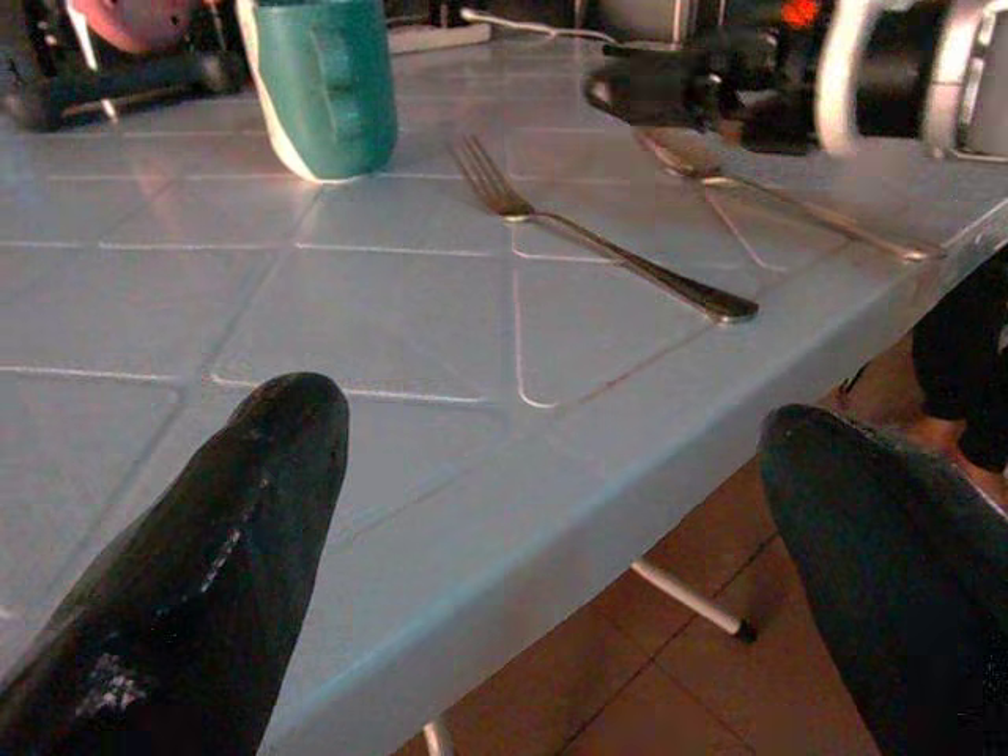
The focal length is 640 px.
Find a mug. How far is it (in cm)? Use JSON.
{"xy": [317, 54], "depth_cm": 32.9}
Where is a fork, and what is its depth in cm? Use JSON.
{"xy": [481, 174], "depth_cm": 37.5}
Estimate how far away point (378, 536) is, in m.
0.160
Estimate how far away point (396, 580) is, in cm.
14.9
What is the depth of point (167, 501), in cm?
6.7
